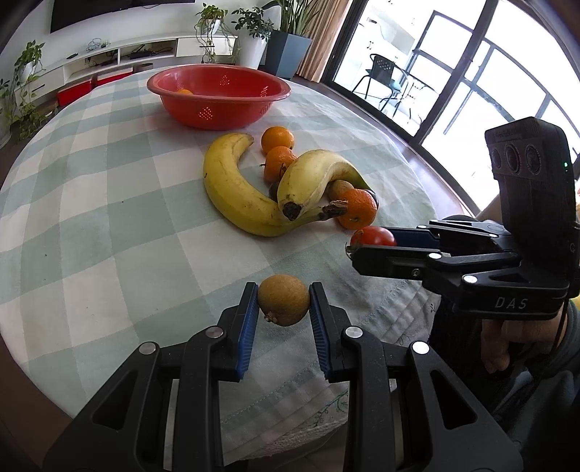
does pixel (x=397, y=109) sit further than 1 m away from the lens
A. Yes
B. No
A
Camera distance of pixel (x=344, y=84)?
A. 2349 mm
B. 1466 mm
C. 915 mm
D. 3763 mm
A
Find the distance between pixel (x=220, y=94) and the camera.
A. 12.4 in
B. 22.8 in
A
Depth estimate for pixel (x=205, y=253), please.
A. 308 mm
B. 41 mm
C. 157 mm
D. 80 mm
C
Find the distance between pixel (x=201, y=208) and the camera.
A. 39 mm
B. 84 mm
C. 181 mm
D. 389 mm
C
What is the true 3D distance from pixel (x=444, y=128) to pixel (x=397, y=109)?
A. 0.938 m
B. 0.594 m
A
